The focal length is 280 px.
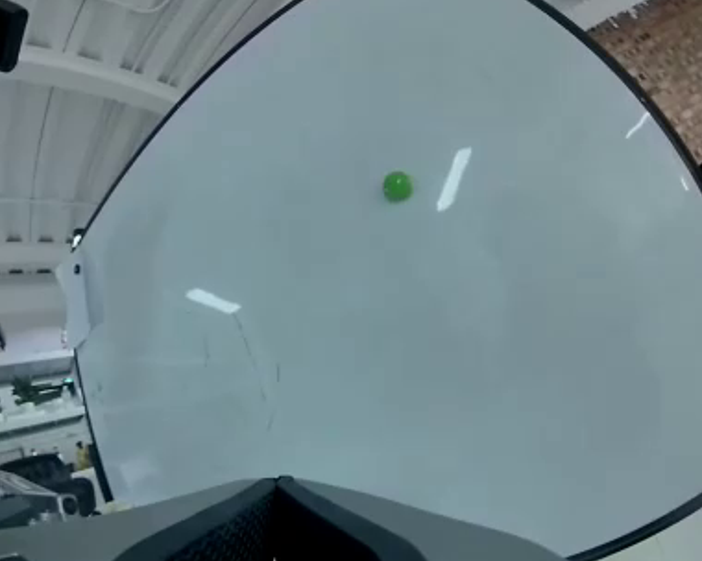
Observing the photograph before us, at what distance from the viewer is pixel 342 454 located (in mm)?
286

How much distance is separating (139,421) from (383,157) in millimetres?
627

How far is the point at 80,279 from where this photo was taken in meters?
0.550

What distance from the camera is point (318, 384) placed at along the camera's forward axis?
0.310 m

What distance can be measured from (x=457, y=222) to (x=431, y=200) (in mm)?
36

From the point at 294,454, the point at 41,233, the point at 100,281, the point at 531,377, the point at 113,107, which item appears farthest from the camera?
the point at 41,233

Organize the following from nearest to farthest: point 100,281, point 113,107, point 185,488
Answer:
point 185,488 < point 100,281 < point 113,107

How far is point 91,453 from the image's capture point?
45.8 centimetres

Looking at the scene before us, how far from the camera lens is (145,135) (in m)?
1.540

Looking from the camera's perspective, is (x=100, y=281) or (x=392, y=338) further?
(x=100, y=281)

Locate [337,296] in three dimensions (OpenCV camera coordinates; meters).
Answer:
(-0.015, 0.018, 0.322)

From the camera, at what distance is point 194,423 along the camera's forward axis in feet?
1.173

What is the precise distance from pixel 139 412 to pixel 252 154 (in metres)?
0.529

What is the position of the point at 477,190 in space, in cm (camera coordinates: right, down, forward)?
(13.3, -9.5, 29.5)

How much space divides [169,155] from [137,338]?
0.383 m

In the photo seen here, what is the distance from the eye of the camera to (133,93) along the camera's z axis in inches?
44.45

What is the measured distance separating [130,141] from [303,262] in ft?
6.788

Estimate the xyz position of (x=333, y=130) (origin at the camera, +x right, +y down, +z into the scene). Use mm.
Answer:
(-16, -198, 360)

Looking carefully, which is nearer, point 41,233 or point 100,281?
point 100,281

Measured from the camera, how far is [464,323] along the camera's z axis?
0.912 ft

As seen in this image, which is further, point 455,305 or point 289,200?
point 289,200

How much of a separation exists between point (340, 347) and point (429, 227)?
0.528 feet

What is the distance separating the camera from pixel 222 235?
0.392 meters
